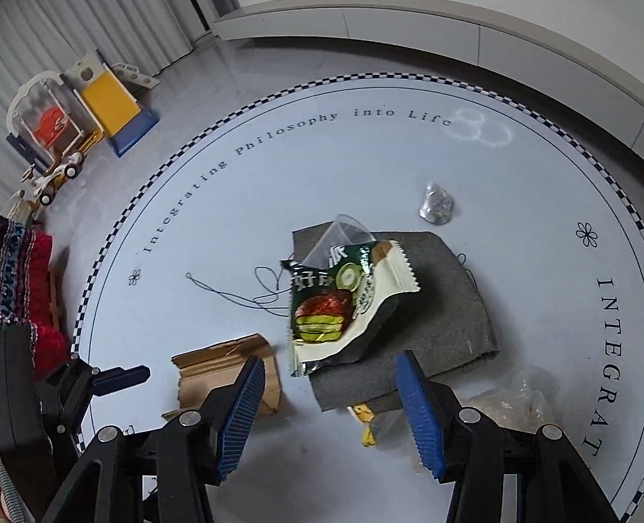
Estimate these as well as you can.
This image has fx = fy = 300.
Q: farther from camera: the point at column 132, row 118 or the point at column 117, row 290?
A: the point at column 132, row 118
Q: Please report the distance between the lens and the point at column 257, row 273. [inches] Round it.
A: 11 inches
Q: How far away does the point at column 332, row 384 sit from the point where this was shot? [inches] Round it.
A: 7 inches
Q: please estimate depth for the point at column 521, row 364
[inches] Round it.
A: 7 inches
